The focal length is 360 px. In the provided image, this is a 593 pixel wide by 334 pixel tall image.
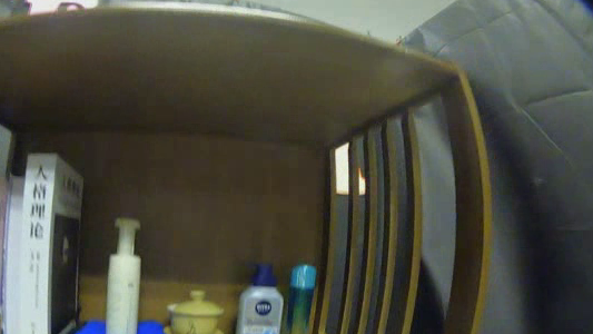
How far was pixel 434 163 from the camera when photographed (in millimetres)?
1273

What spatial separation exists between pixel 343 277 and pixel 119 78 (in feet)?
1.497

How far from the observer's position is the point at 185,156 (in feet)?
1.934

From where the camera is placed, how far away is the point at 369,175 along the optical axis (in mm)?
516

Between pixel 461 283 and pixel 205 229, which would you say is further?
pixel 205 229

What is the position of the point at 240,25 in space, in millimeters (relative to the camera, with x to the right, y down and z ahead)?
(-35, -146, 300)

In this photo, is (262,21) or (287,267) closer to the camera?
(262,21)

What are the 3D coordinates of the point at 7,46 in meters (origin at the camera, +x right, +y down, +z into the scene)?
(-0.246, -0.161, 0.255)

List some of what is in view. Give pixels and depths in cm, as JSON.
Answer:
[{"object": "white pump bottle", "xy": [124, 278], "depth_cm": 39.9}, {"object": "countertop stand books", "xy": [33, 257], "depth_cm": 29.3}, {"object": "green lidded cup", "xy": [196, 315], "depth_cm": 42.1}]

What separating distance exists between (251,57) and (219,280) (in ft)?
1.280

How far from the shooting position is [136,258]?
422mm

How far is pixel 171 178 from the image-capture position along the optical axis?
0.569 m

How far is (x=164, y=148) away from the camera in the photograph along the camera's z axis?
0.581m

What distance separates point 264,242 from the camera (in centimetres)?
58.8

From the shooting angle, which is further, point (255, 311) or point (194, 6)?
point (255, 311)

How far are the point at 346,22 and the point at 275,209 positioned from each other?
5.792 ft

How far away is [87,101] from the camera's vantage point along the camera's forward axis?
1.381 feet

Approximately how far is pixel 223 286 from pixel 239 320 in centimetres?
10.0
